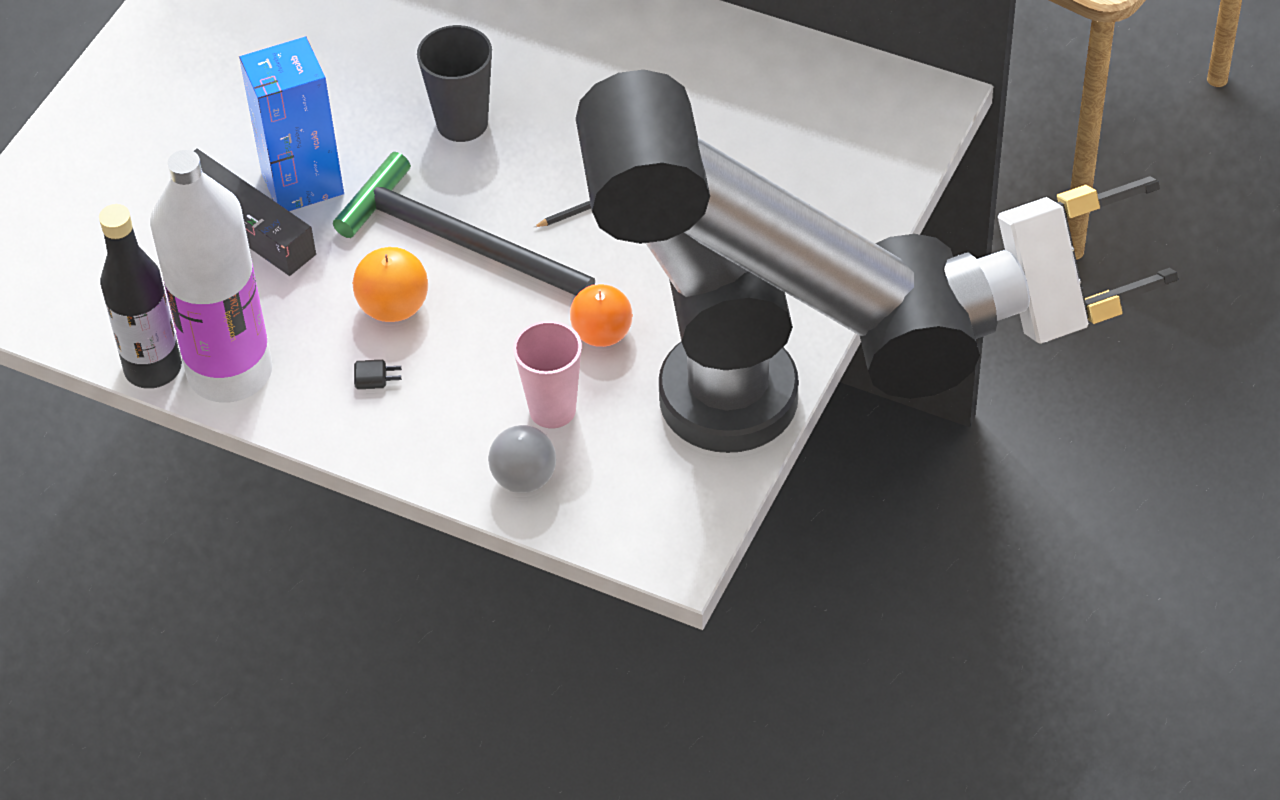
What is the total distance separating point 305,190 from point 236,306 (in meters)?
0.28

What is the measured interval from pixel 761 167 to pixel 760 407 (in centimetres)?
35.4

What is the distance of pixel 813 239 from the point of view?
2724 millimetres

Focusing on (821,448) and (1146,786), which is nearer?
(1146,786)

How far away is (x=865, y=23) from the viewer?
10.680 feet

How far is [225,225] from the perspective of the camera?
2.82 meters

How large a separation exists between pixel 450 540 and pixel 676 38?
718mm

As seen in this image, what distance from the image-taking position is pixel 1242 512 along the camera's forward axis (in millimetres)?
3621

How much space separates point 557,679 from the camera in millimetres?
3502

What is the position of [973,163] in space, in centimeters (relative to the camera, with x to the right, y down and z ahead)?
(37.6, -26.7, 334.7)

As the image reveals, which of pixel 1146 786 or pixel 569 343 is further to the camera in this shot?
pixel 1146 786

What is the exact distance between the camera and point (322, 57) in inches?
129.73

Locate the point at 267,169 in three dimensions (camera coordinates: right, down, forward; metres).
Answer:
(-0.393, -0.243, 3.125)

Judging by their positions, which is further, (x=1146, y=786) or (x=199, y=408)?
(x=1146, y=786)

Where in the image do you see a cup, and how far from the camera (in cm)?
(457, 80), 311.9 cm

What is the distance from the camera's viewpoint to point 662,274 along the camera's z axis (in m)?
3.08

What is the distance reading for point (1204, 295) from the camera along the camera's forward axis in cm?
383.5

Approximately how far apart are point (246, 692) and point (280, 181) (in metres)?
0.70

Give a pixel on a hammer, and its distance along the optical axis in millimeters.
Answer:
(448, 227), 3103 millimeters
